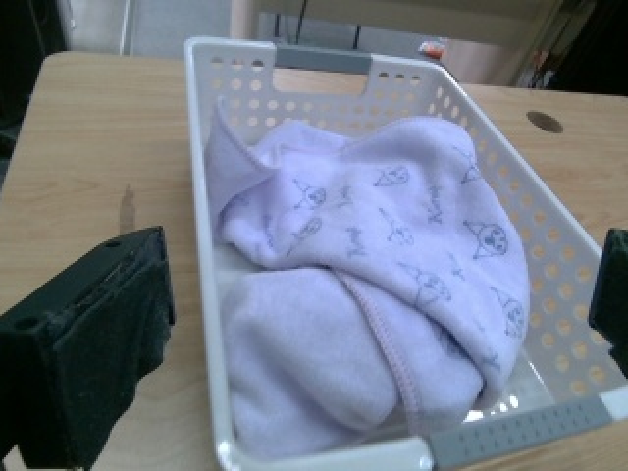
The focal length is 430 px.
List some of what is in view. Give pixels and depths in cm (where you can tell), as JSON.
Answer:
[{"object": "basket", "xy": [216, 197]}, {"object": "cloth", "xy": [381, 244], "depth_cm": 22.4}]

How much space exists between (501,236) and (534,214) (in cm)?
3.1

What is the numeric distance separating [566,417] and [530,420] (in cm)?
1.7

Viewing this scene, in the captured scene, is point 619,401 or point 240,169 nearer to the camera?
point 619,401

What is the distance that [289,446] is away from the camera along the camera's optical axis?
206mm

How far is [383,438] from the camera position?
21.6cm

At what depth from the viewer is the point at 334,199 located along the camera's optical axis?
0.886 feet

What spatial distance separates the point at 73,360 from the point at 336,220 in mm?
188

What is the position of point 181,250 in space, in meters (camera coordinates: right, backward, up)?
(-0.084, -0.278, -0.009)

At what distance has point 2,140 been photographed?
116.8 cm

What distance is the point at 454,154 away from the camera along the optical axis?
27.2 cm

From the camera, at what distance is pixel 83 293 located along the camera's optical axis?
0.07 metres

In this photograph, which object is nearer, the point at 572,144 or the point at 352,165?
the point at 352,165

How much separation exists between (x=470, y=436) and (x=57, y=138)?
0.34 metres

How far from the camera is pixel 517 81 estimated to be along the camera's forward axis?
71.08 inches

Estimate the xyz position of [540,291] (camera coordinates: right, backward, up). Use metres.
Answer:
(0.143, -0.260, -0.035)

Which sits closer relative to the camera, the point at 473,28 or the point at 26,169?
the point at 26,169

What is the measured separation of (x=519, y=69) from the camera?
1.78 metres
